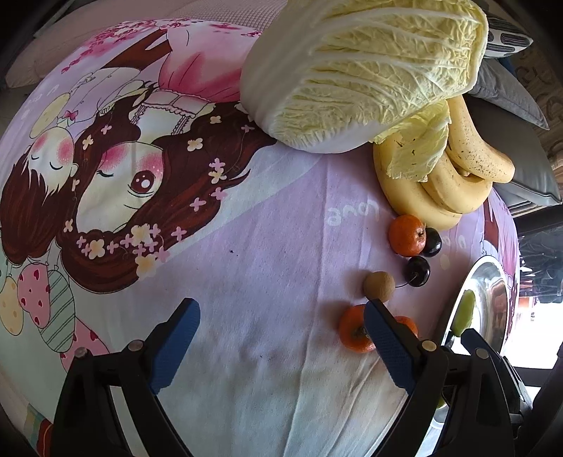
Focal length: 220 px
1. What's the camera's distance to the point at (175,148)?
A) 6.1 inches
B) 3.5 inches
A
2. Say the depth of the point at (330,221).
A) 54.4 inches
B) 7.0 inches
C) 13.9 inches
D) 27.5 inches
B
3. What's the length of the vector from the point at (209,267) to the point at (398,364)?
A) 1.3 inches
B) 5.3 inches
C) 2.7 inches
B
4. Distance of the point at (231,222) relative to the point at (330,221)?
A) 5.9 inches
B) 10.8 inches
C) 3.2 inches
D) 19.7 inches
C
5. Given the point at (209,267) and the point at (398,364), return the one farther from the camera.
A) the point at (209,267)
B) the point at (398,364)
A
